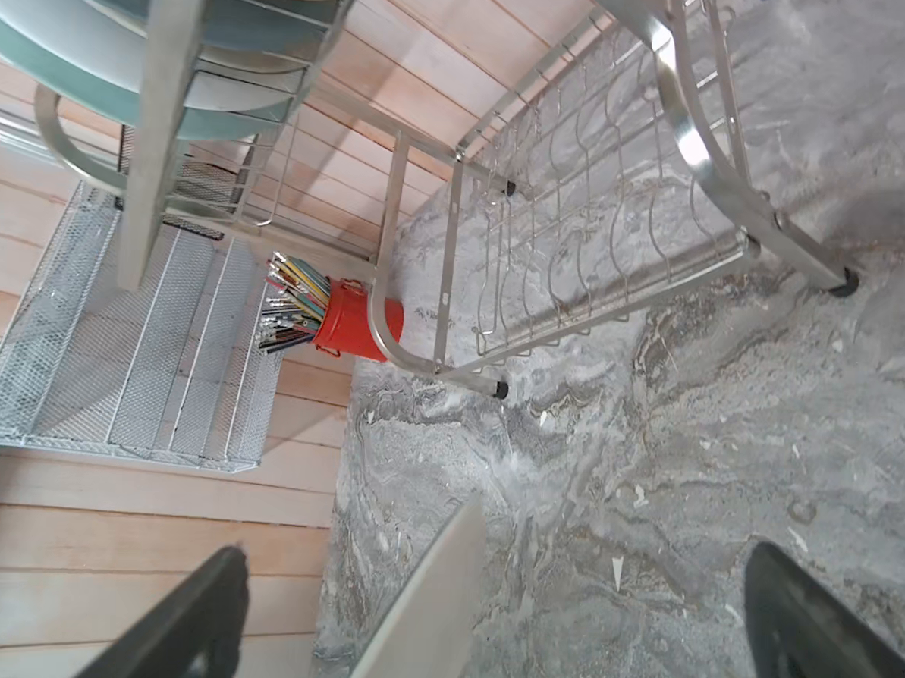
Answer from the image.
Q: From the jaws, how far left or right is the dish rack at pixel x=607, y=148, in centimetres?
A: 11.5 cm right.
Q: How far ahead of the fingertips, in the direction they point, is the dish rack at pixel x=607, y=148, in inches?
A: Approx. 16.8 in.
